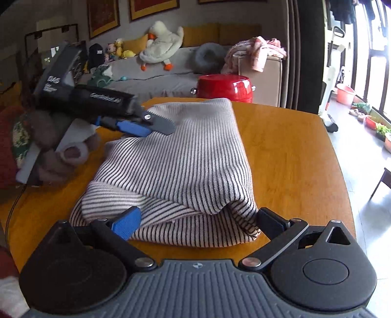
which one closer to camera, the glossy red round tub seen at column 224, row 87 or the folded striped garment seen at column 185, row 159? Answer in a sentence. Answer: In the depth comparison of the glossy red round tub seen at column 224, row 87 and the folded striped garment seen at column 185, row 159, the closer one is the folded striped garment.
For the surface at column 255, row 63 and the orange-brown wooden table seen at column 293, row 156, which is farther from the camera? Answer in a sentence. Answer: Between the surface at column 255, row 63 and the orange-brown wooden table seen at column 293, row 156, the greater distance from the camera belongs to the surface at column 255, row 63.
Tell me if the surface at column 121, row 106 is nearer to the camera than 0.3 meters. Reply YES or NO. Answer: YES.
